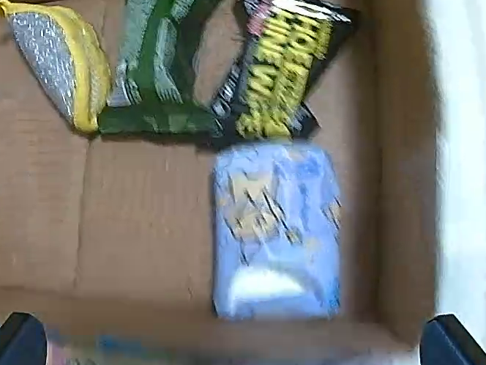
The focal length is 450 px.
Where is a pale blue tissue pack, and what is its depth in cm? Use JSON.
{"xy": [277, 197], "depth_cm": 24.7}
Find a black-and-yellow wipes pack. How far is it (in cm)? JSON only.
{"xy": [298, 32], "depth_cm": 26.6}
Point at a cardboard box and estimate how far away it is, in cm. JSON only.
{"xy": [90, 237], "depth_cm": 30.1}
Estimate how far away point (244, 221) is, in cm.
25.1
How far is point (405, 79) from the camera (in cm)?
21.0
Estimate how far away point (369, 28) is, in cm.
27.9
